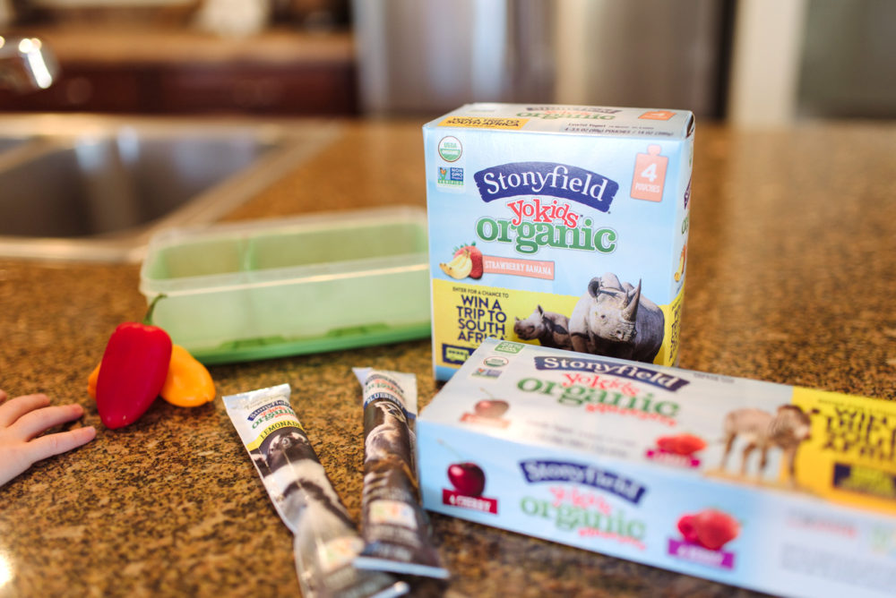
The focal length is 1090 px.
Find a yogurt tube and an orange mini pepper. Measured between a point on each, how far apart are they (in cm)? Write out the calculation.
Yogurt tube: at (392, 479), depth ≈ 48.6 cm
Orange mini pepper: at (187, 380), depth ≈ 58.2 cm
Offset across the image ≈ 12.0 cm
Depth offset = 58.2 − 48.6 = 9.6 cm
Total distance = √(offset across the image² + depth offset²) = √(12.0² + 9.6²) = 15.4 cm
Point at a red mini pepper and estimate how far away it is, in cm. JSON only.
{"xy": [132, 371], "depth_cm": 56.8}
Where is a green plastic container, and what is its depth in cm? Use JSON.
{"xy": [290, 285], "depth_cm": 62.0}
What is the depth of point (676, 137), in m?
0.493
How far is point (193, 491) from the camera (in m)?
0.518
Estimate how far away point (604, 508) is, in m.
0.459
